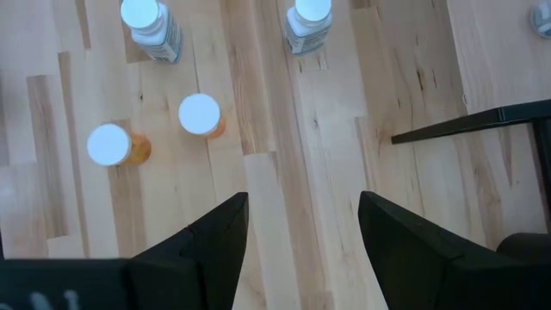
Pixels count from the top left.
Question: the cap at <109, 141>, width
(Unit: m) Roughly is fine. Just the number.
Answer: 0.05

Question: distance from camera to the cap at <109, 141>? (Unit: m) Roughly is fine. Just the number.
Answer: 0.30

